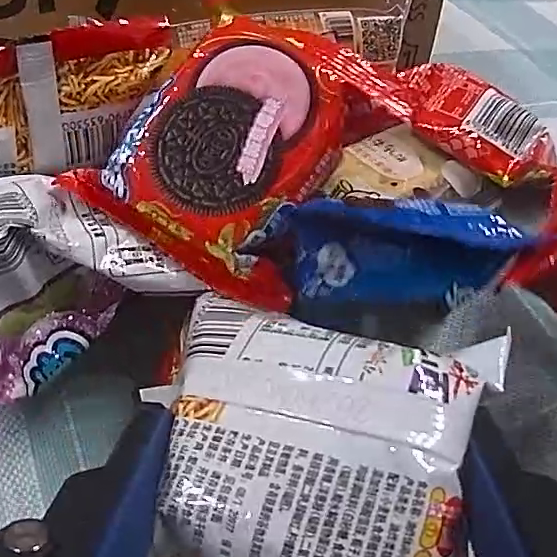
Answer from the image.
Suppose the image is mirrored so that its left and right trade places. Is the red noodle bag at x=11, y=102 then on the left or right side? Answer in JSON.

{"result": "right"}

Stitching this image onto the left end of a panorama, would the red noodle bag at x=11, y=102 sit nearer the stitch line than the far edge? Answer in JSON.

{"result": "no"}

